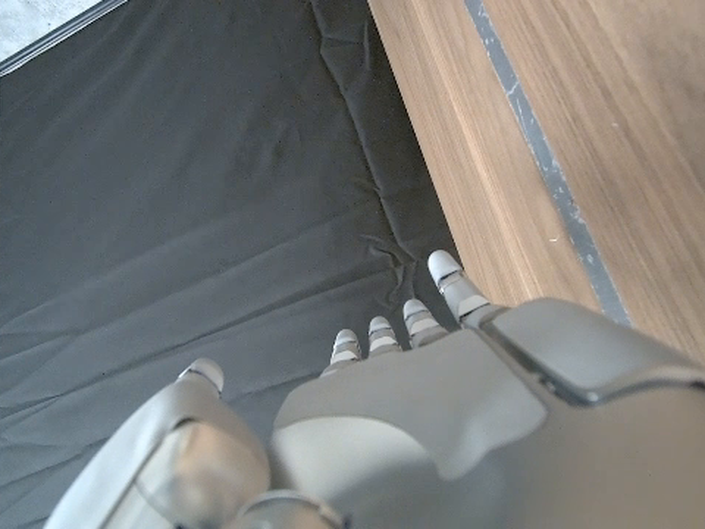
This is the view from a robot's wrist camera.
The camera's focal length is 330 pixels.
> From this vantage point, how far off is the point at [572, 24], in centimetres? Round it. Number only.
17
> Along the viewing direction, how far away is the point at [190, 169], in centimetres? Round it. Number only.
58
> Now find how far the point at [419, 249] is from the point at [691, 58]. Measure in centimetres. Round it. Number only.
38
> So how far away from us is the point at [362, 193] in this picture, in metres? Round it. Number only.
0.52
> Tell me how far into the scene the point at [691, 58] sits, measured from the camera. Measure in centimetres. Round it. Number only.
12
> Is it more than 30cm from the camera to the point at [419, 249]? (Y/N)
Y
